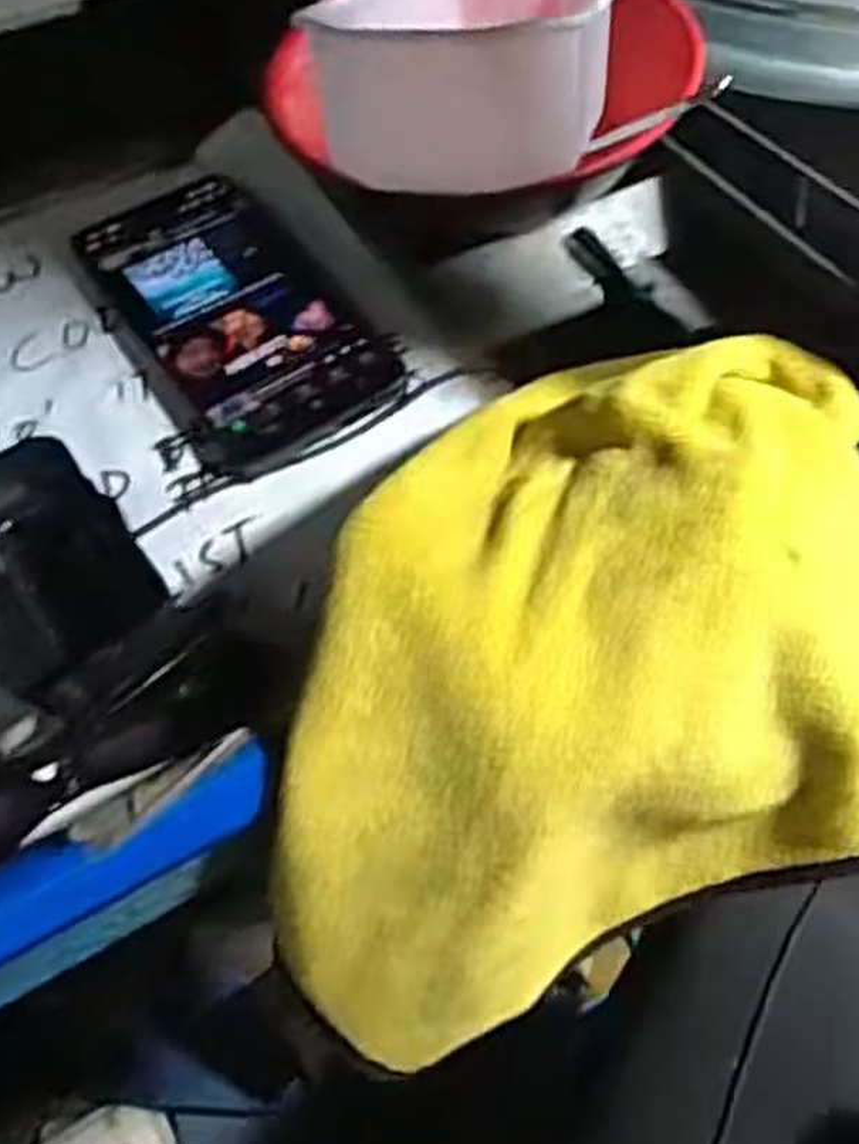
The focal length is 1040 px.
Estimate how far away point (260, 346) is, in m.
0.43
